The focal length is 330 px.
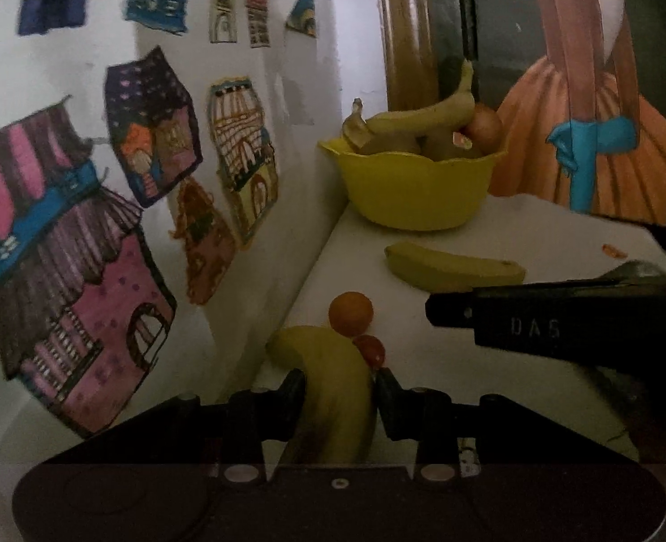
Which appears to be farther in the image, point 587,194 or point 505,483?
point 587,194

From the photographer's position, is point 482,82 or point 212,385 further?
point 482,82

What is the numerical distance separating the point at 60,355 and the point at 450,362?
0.215 m

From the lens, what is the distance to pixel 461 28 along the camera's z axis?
0.502 metres

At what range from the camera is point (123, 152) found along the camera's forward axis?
4.09 inches

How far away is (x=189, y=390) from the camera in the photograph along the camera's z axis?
14.1 cm

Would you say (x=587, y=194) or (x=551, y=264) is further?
(x=587, y=194)

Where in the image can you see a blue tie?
[592,148]

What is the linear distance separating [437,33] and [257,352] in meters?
0.667

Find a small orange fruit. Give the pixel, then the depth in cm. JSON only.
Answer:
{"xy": [351, 312], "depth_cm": 23.1}

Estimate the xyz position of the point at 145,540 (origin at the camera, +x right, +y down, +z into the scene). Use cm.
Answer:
(-3.0, 4.1, 3.3)

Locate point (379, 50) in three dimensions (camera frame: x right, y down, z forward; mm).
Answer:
(65, -319, 402)

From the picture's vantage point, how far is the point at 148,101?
0.367 feet

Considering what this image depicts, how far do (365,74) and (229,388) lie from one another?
0.447m

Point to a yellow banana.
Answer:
(328, 363)

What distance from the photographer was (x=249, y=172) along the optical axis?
20.3 cm

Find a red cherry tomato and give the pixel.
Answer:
(370,349)

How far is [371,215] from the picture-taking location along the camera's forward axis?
362mm

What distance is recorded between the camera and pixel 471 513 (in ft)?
0.139

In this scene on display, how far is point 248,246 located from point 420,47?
15.19 inches

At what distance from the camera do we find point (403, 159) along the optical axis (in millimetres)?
286

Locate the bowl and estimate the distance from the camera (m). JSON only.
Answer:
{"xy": [417, 188], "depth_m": 0.306}
